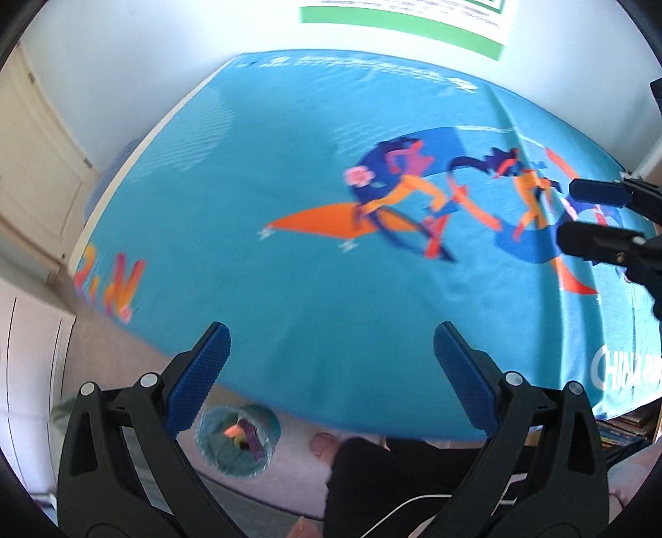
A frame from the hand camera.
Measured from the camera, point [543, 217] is 26 cm away.
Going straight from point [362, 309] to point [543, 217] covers 28 cm.
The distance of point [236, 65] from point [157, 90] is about 50 cm.
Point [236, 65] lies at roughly 47 cm from the camera.
